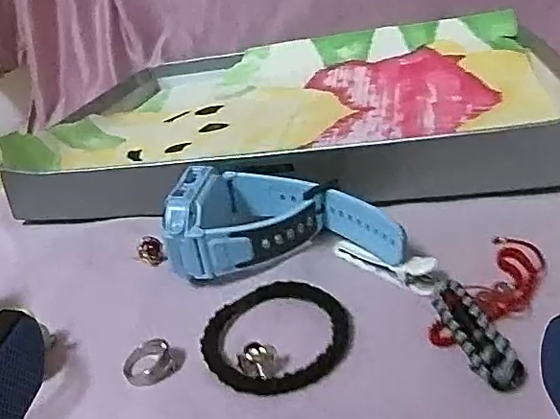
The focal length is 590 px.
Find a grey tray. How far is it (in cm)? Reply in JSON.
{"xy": [558, 151], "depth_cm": 26.0}
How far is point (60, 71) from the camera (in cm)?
117.2
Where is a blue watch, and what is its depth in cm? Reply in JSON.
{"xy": [232, 234], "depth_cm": 24.3}
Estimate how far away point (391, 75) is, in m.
0.471
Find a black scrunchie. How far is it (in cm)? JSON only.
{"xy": [285, 290], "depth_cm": 23.3}
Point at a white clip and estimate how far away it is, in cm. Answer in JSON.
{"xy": [419, 272], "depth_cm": 22.2}
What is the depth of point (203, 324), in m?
0.230
